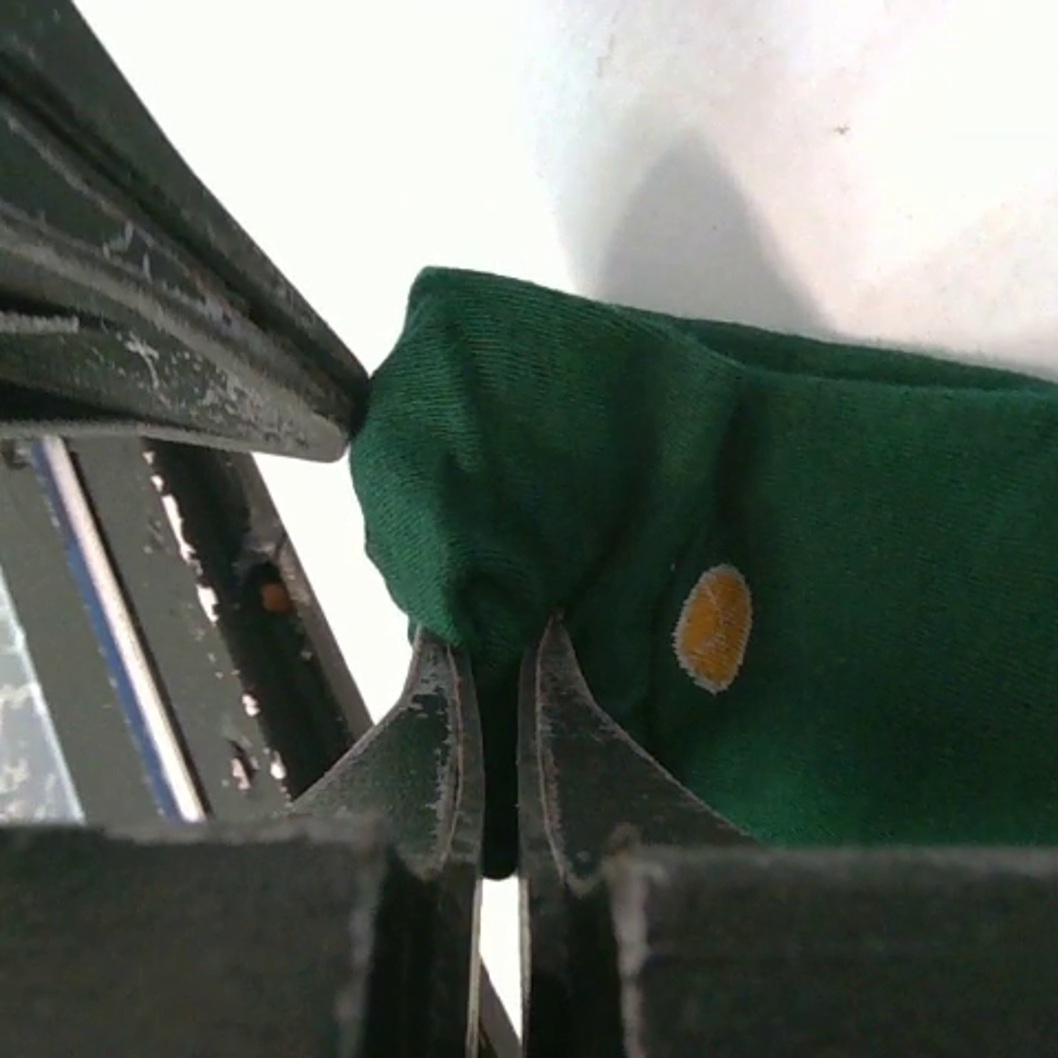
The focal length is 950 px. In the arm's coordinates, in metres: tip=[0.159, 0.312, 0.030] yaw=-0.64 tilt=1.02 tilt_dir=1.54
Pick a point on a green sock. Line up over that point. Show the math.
Green sock: at (944, 594)
Spot straight below the gripper: (585, 617)
Gap right in the picture ≈ 0.062 m
Gap up in the picture ≈ 0.012 m
Picture right, in the arm's axes = (cos(yaw), sin(yaw)) = (cos(-0.64), sin(-0.64)) = (0.802, -0.597)
Picture up, in the arm's axes = (-sin(yaw), cos(yaw)) = (0.597, 0.802)
Move = gap right × picture right + gap up × picture up = 0.062 × (0.802, -0.597) + 0.012 × (0.597, 0.802) = (0.057, -0.027) m
New position = tip + move = (0.159, 0.312) + (0.057, -0.027) = (0.216, 0.285) m
Distance to move = √(0.057² + (-0.027)²) = 0.063 m
Lined up already (within 0.02 m)? 0.063 ≥ 0.02, so no
